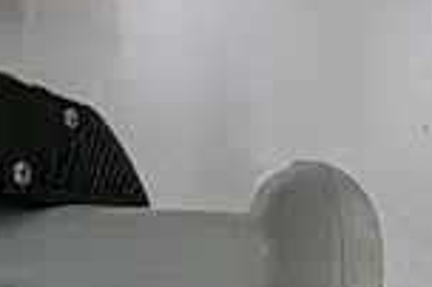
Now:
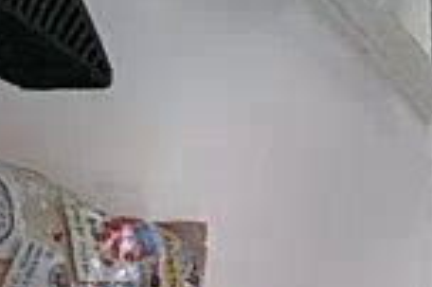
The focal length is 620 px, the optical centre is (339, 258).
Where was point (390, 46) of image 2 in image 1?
out of view
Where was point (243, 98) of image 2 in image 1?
out of view
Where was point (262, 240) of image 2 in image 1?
out of view
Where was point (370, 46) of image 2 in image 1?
out of view
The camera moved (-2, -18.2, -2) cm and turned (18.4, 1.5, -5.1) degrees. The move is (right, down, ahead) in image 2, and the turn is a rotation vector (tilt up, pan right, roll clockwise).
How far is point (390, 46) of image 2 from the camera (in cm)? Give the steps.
Match in image 1: out of view, so can't triangulate
Depth by eye ≈ 58.6 cm
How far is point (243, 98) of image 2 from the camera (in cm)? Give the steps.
Match in image 1: out of view, so can't triangulate
Depth by eye ≈ 43.7 cm
